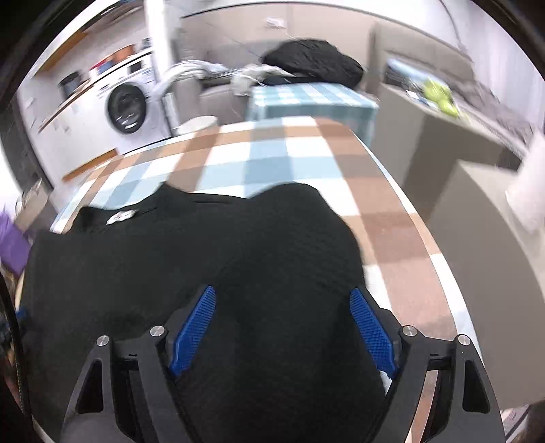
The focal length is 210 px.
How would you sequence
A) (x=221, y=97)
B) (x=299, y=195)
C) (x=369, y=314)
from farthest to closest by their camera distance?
(x=221, y=97), (x=299, y=195), (x=369, y=314)

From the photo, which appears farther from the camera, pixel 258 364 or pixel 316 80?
pixel 316 80

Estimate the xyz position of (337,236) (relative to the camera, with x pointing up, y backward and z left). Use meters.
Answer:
(0.000, -0.172, -0.048)

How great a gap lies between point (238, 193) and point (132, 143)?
7.186 feet

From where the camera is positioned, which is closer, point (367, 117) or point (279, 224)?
point (279, 224)

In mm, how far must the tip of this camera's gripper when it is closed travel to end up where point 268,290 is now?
19

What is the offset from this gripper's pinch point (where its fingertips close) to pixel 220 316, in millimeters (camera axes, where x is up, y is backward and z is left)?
(-20, -8, 44)

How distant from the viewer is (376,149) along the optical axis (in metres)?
0.850

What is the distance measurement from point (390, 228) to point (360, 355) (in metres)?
0.153

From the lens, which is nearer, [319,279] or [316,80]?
[319,279]

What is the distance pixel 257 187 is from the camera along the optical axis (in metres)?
0.271

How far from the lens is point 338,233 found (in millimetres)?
173

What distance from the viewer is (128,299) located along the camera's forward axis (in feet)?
0.492

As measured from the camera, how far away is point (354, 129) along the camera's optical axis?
37.08 inches

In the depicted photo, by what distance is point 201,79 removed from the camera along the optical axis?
1.291 m

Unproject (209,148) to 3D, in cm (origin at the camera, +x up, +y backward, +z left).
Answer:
(17.0, -36.1, 13.6)

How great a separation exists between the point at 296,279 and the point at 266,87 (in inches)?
59.08

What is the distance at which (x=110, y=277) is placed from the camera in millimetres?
165

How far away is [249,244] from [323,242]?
0.061 meters

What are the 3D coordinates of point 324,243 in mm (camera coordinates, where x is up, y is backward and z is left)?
(-6, -167, -36)

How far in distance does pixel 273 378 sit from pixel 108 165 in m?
0.639

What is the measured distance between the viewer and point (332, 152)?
1.062 ft

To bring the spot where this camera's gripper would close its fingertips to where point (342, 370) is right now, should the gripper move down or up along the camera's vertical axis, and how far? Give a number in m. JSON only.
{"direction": "down", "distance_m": 0.048}

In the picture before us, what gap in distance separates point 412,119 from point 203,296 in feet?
2.627

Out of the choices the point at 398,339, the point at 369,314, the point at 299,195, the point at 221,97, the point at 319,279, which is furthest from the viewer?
the point at 221,97

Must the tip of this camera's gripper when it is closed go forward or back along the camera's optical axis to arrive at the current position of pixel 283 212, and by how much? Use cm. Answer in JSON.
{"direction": "forward", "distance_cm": 6.4}

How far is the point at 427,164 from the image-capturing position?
0.585 meters
